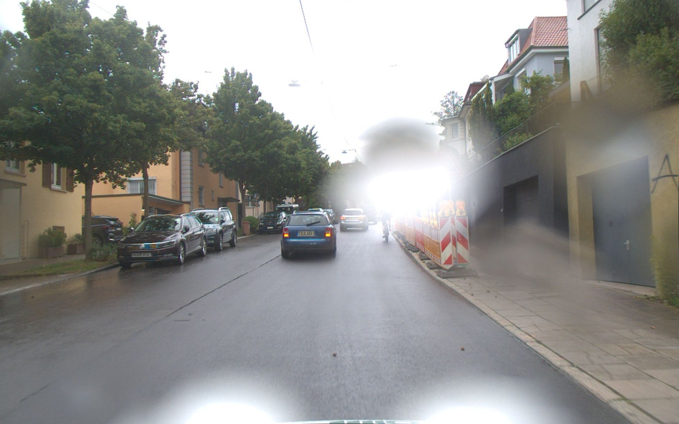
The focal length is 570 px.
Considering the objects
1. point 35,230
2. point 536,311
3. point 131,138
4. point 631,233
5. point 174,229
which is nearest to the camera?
point 536,311

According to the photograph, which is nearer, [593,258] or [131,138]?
[593,258]

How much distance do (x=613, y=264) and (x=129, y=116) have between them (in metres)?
14.3

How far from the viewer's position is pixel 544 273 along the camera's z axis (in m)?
12.5

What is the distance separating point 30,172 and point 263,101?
19.5 m

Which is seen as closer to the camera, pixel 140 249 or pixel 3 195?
pixel 140 249

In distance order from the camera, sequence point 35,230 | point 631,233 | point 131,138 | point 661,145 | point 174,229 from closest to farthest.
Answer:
point 661,145 < point 631,233 < point 174,229 < point 131,138 < point 35,230

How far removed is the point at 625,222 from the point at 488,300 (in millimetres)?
3629

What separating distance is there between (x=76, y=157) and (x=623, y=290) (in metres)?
15.5

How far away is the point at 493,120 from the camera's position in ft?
108

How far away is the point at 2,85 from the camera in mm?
15800

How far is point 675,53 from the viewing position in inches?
339

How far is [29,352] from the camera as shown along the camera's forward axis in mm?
6180

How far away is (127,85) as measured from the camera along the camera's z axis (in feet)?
56.0

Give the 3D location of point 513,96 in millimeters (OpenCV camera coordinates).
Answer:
(9831, -6252, 33377)

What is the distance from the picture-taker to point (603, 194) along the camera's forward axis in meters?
11.8

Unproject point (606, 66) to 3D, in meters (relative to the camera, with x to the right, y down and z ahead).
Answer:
(5.52, -2.86, 12.06)

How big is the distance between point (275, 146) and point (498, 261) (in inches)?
981

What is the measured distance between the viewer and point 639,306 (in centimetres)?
839

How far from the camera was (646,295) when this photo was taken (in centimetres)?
921

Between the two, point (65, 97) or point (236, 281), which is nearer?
point (236, 281)

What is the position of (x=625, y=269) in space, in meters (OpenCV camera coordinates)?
(5.38, 1.11, 10.94)

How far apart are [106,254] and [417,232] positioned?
10078 mm
